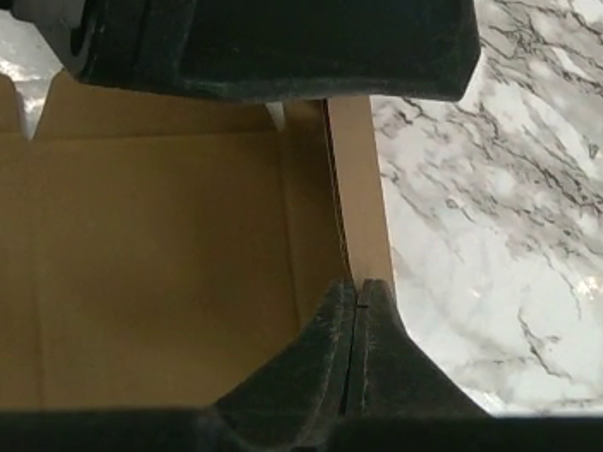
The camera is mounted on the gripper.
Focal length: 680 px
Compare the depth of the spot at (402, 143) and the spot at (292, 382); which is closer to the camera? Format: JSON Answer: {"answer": "spot at (292, 382)"}
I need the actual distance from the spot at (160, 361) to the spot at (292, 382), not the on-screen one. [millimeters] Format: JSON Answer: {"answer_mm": 142}
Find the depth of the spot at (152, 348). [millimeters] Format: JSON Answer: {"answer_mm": 225}
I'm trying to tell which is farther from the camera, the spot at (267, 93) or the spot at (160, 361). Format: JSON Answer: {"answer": "spot at (160, 361)"}
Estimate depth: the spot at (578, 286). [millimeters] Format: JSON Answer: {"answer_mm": 259}
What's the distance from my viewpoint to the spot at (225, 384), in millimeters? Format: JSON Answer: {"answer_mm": 228}
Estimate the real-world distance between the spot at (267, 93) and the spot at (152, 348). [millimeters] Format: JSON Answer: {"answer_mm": 145}
